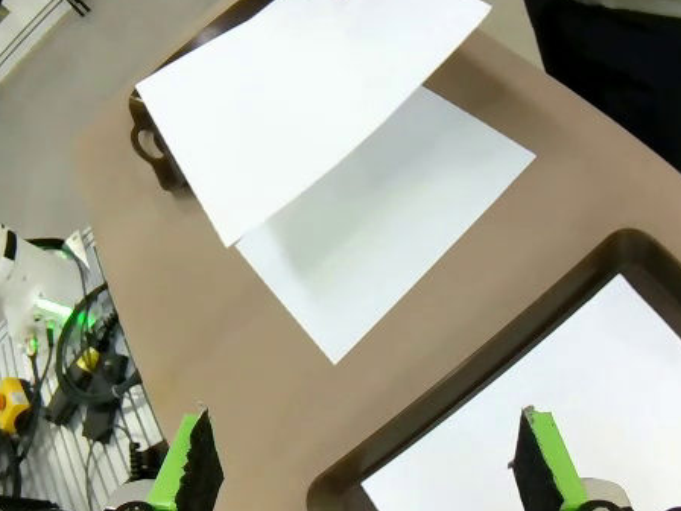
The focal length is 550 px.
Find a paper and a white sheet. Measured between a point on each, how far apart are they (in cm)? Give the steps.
Paper: pixel (646, 422), depth: about 39.7 cm
White sheet: pixel (339, 254), depth: about 58.5 cm
Difference in the image plane: about 29.4 cm
Depth difference = 58.5 - 39.7 = 18.8 cm
Total distance = sqrt(difference in the image plane^2 + depth difference^2) = sqrt(29.4^2 + 18.8^2) = 34.9 cm
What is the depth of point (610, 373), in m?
0.425
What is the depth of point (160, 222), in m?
0.721
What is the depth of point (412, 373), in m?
0.503
